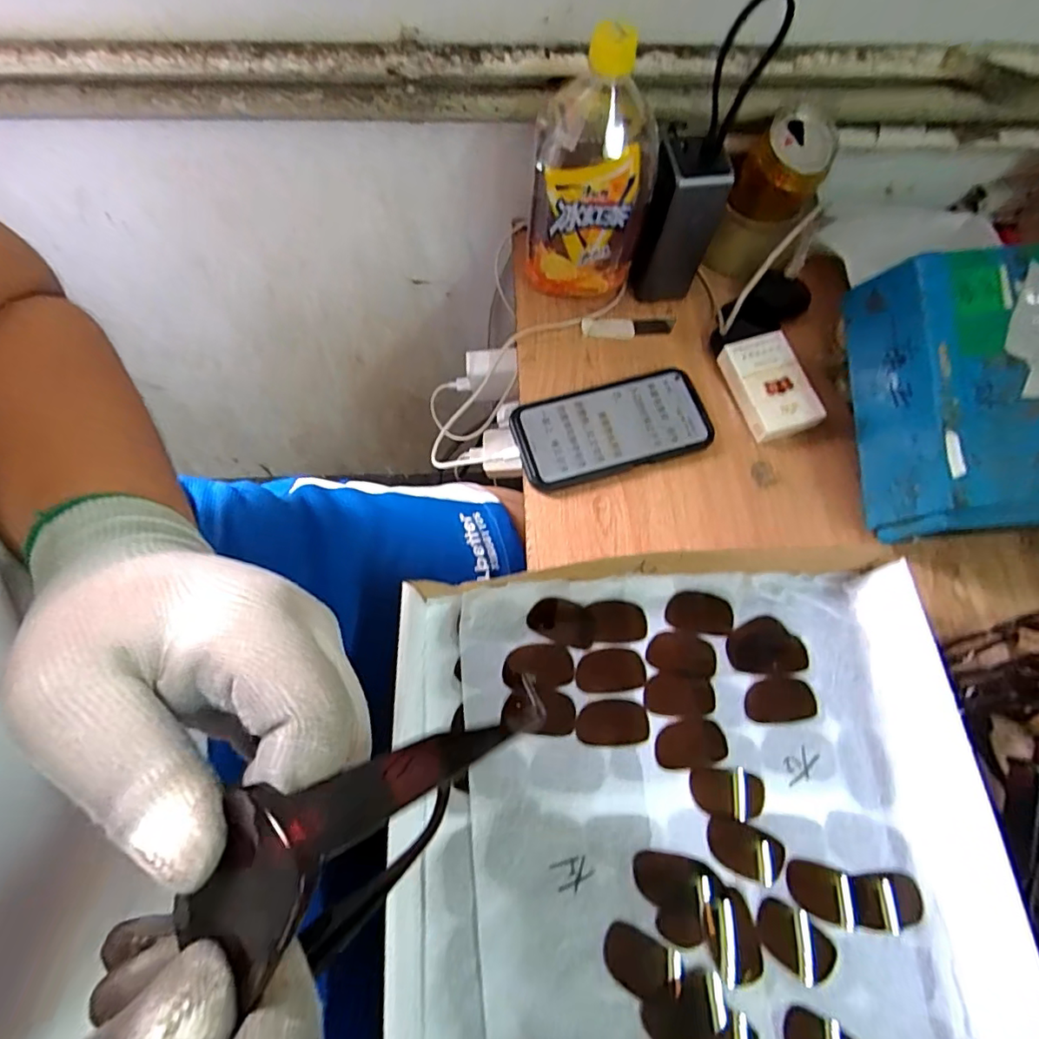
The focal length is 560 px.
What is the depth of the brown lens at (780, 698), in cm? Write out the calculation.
Opposite edges: (744, 700), (816, 700)
Real size ≈ 5.1 cm
Apparent size = 816 − 744 = 72 px
Distance from the camera = focal length × real size ÷ apparent size = 560 × 5.1 ÷ 72 = 39.7 cm
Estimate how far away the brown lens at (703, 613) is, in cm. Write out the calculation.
Opposite edges: (666, 606), (733, 619)
Real size ≈ 5.1 cm
Apparent size = √((733 − 666)² + (619 − 606)²) = 68 px
Distance from the camera = focal length × real size ÷ apparent size = 560 × 5.1 ÷ 68 = 42.0 cm
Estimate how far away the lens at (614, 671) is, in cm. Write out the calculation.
Opposite edges: (575, 674), (645, 672)
Real size ≈ 5.0 cm
Apparent size = √((645 − 575)² + (674 − 672)²) = 70 px
Distance from the camera = focal length × real size ÷ apparent size = 560 × 5.0 ÷ 70 = 40.0 cm
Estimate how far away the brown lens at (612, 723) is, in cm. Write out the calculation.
Opposite edges: (575, 724), (648, 724)
Real size ≈ 5.1 cm
Apparent size = 648 − 575 = 73 px
Distance from the camera = focal length × real size ÷ apparent size = 560 × 5.1 ÷ 73 = 39.1 cm
